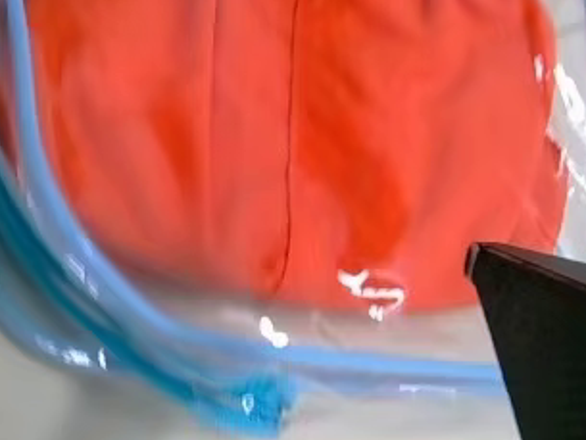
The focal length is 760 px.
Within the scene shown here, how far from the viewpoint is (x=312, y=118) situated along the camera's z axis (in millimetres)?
199

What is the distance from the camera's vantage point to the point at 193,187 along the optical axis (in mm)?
171

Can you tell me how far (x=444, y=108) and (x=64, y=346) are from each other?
12.4 centimetres

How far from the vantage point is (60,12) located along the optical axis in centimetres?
16.5

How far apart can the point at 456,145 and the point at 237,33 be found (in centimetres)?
7.0

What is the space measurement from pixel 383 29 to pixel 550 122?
66 mm

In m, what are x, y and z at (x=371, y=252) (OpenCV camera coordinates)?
(0.019, 0.008, 0.196)

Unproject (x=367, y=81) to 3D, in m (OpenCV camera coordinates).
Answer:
(0.020, -0.037, 0.209)

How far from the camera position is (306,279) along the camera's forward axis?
0.18m

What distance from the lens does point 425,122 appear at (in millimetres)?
216

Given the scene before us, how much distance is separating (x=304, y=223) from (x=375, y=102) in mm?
43

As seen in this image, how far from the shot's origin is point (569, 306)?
84 mm

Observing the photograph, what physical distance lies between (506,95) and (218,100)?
0.10 metres

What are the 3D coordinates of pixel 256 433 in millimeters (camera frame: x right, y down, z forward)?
(-9, 53, 190)

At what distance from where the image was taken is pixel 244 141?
0.603 feet

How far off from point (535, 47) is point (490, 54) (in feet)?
0.06

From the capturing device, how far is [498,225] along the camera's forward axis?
219 millimetres

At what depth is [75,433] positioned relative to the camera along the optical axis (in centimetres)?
17.0
